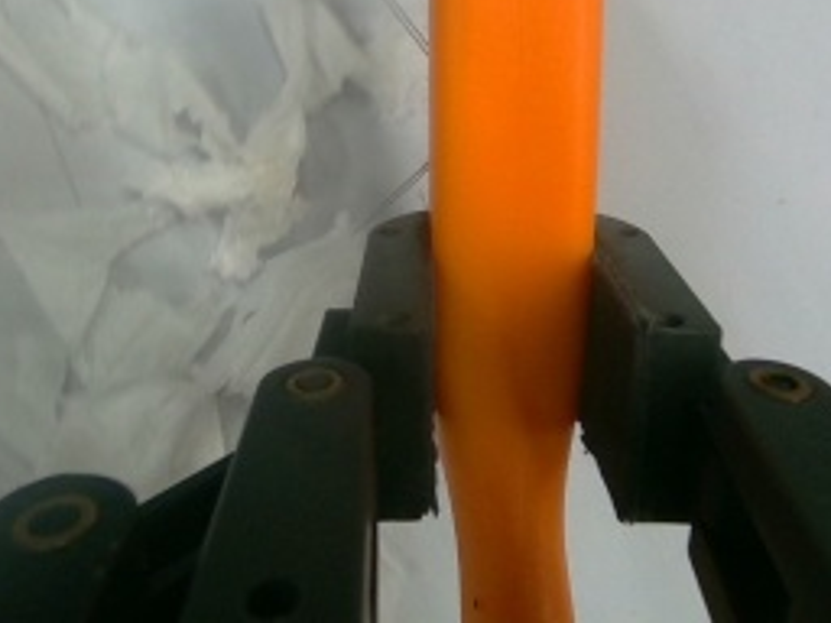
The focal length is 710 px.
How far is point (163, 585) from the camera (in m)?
0.062
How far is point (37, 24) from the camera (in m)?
0.195
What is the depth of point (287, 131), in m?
0.202
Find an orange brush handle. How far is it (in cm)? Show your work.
Location: (517, 121)
Endpoints: (433, 233), (592, 233)
Apparent size = 592 − 433 = 159 px
Physical size ≈ 2.1 cm
Depth = focal length × physical size / apparent size = 710 × 2.1 / 159 = 9.4 cm
